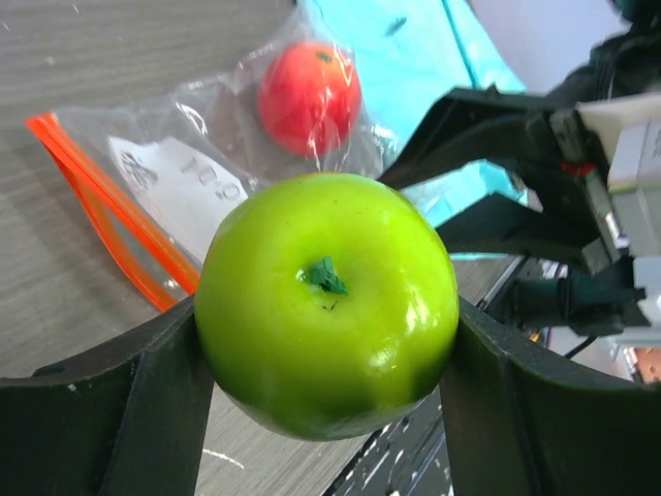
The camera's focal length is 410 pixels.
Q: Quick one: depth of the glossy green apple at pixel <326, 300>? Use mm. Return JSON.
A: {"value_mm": 96}
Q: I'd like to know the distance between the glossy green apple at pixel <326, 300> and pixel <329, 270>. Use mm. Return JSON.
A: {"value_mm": 7}
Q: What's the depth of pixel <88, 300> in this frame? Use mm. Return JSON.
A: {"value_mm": 229}
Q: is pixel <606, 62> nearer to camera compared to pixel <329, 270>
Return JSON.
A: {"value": false}
